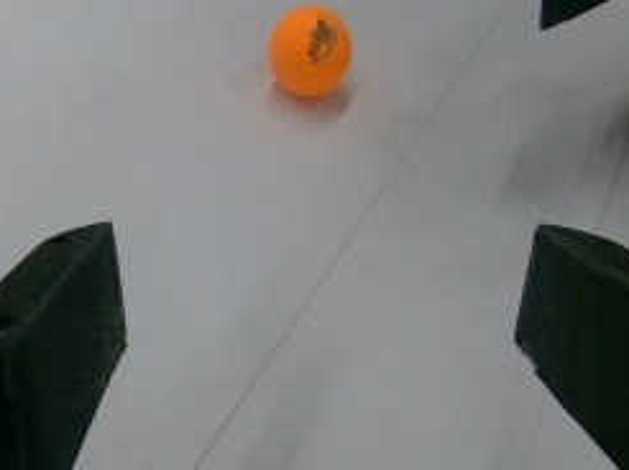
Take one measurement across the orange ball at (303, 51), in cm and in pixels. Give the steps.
Real size ~ 3.8 cm
Edge pixels: (269, 51), (351, 51)
Apparent size = 351 - 269 = 82 px
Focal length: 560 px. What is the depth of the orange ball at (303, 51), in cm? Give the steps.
Distance from the camera = focal length * real size / apparent size = 560 * 3.8 / 82 = 26.0 cm
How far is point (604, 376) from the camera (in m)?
0.088
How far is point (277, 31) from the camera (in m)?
0.257
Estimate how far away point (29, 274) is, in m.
0.085
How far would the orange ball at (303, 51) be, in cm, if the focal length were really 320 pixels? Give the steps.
Distance from the camera = focal length * real size / apparent size = 320 * 3.8 / 82 = 14.8 cm
